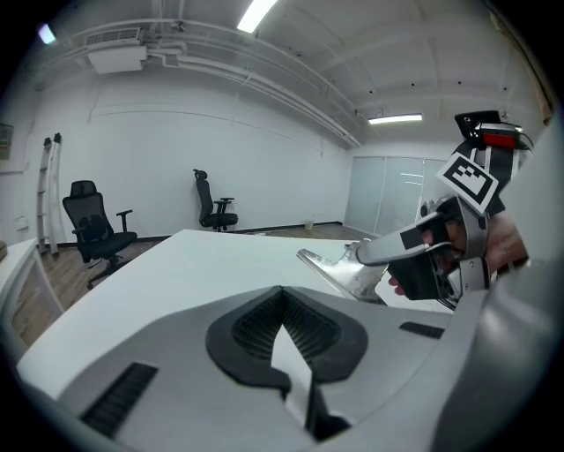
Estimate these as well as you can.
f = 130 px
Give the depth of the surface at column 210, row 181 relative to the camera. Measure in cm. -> 201 centimeters, roughly.
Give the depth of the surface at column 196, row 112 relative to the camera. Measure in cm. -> 153 centimeters, roughly.
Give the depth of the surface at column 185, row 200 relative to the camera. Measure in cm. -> 185 centimeters, roughly.
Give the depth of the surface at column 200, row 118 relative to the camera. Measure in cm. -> 161 centimeters, roughly.
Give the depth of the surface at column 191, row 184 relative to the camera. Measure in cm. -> 184 centimeters, roughly.
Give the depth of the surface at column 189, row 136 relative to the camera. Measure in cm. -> 161 centimeters, roughly.
